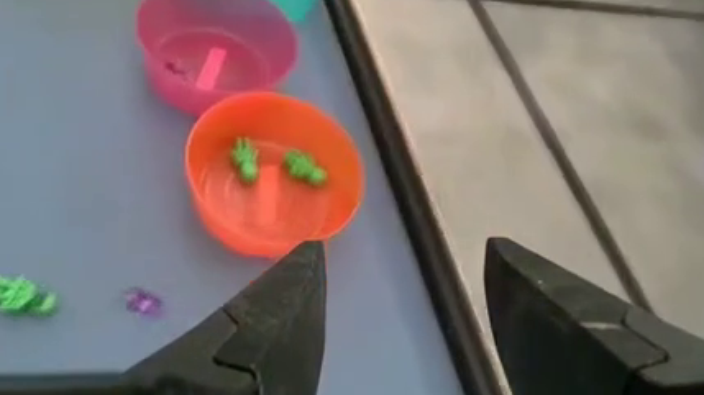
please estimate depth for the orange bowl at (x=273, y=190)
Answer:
Somewhere near 38.5 centimeters.
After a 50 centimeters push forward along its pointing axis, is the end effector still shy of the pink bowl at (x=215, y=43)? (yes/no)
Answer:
No
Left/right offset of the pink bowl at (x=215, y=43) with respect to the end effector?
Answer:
Around 12.5 centimeters left.
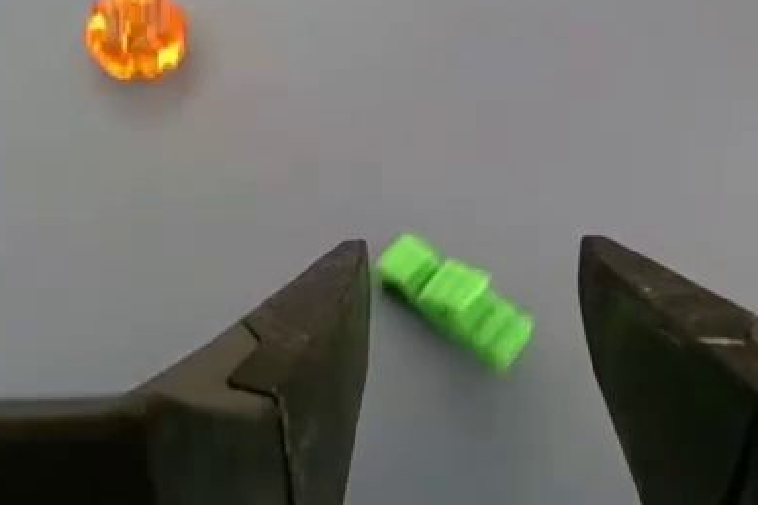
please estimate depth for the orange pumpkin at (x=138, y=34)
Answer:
Somewhere near 15.2 centimeters.
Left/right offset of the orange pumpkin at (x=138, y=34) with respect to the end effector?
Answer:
Around 7.6 centimeters left.
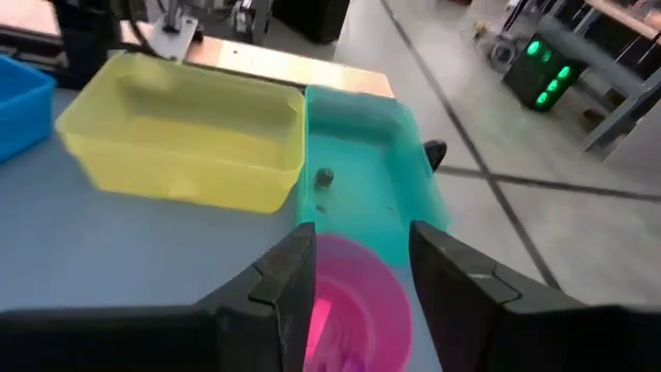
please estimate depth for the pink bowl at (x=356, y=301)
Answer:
Somewhere near 27.7 centimeters.
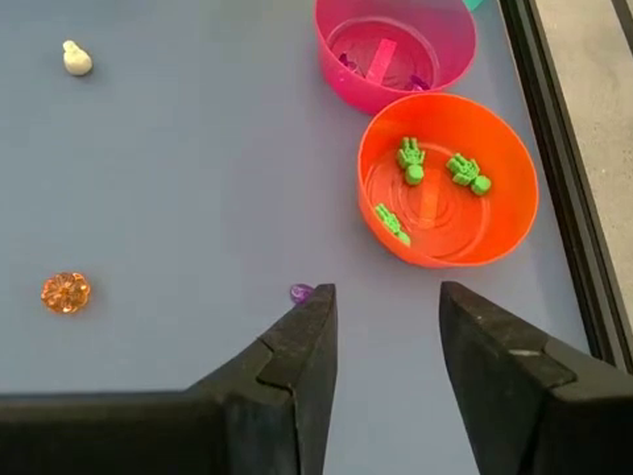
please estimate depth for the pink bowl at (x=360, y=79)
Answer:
Somewhere near 28.4 centimeters.
